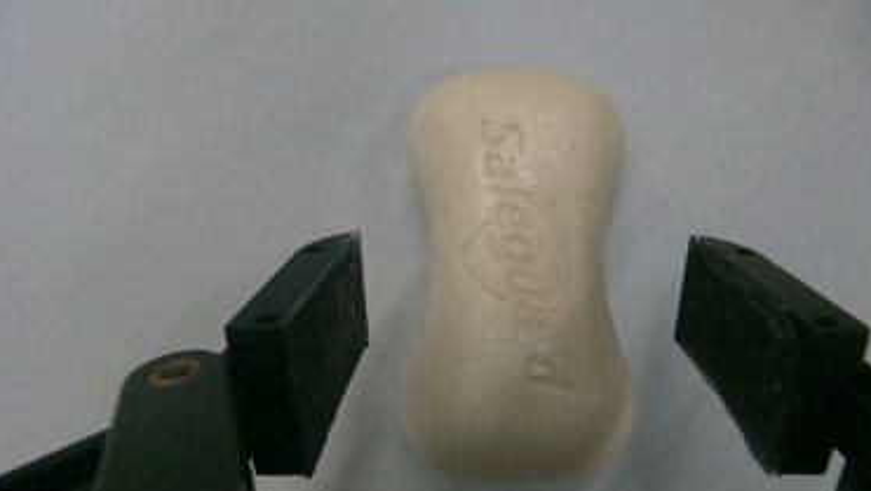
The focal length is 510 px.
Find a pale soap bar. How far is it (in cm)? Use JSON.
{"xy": [520, 384], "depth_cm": 10.0}
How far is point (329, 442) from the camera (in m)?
0.127
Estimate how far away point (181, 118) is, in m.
0.136
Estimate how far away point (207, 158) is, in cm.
13.5
